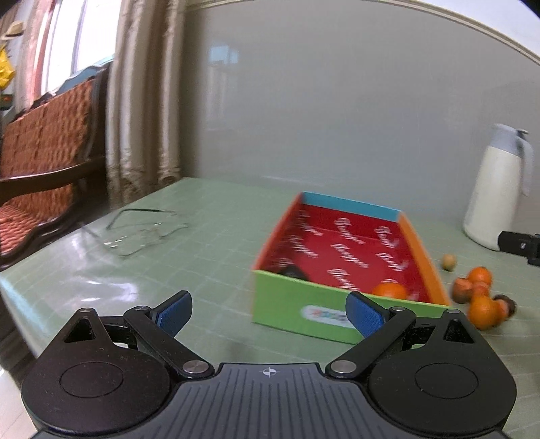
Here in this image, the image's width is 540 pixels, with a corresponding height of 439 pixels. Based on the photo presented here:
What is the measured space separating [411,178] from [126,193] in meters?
0.740

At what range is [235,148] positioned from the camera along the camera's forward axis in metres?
0.649

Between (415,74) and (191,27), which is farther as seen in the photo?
(191,27)

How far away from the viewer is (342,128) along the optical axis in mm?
545

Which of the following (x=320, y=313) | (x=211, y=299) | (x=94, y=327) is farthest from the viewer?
(x=211, y=299)

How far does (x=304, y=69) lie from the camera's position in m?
0.513

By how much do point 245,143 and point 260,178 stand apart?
10.2cm

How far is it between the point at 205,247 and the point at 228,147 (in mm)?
408

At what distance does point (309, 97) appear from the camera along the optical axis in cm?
53.9

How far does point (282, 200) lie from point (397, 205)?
11.44 inches

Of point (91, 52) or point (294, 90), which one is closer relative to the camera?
point (294, 90)

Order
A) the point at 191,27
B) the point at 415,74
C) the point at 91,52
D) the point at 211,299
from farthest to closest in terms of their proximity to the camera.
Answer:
the point at 91,52
the point at 191,27
the point at 415,74
the point at 211,299

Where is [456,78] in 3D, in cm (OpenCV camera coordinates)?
(44.6, -37.0, 39.1)

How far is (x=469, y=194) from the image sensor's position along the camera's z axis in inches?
19.04

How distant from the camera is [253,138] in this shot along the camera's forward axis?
62.4 cm

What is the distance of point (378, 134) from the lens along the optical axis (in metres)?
0.520

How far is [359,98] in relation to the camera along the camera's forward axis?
1.645 ft

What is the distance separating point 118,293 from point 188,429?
0.240 metres

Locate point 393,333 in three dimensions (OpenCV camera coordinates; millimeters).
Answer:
(43, 35, 76)

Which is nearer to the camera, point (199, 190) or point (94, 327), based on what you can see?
point (94, 327)

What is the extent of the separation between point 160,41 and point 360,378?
798 millimetres

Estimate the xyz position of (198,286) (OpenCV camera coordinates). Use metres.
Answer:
(-0.076, 0.057, 0.260)

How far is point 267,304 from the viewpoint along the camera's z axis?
0.673 feet
